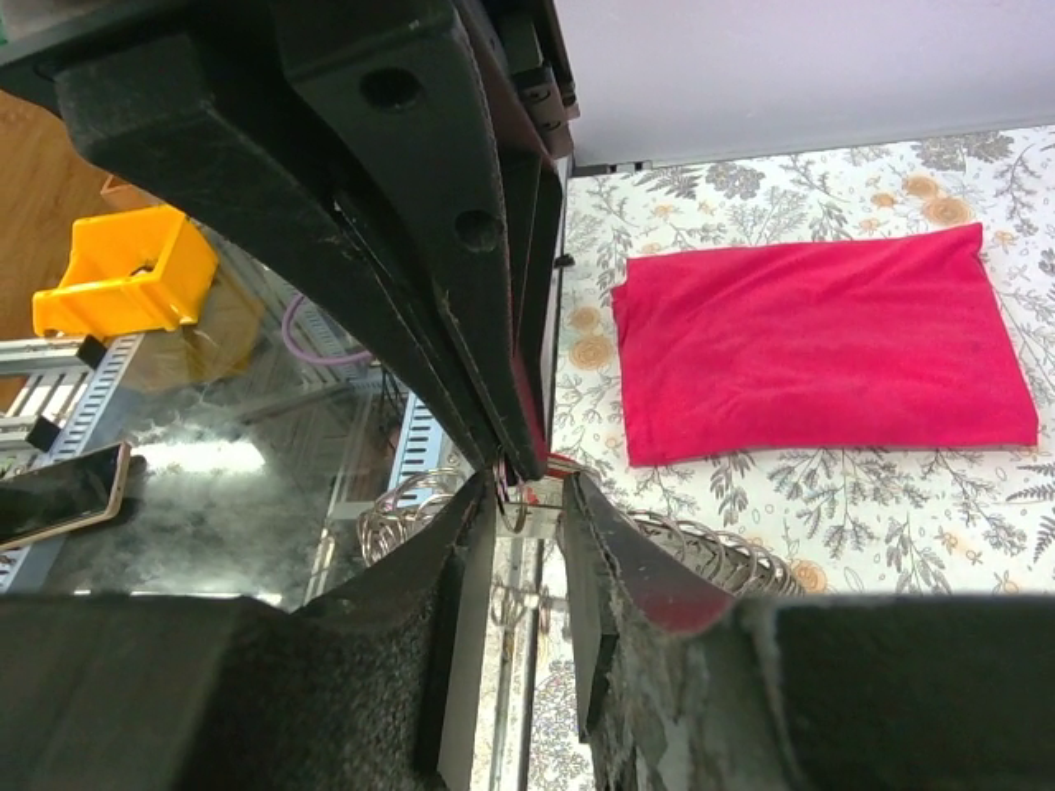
- the orange bin width estimate: 6.9 inches
- lens-to-phone distance: 23.1 inches
- range the orange bin at x=122, y=282 to the phone at x=60, y=495: 8.4 inches
- the orange bin distance from lens: 25.3 inches
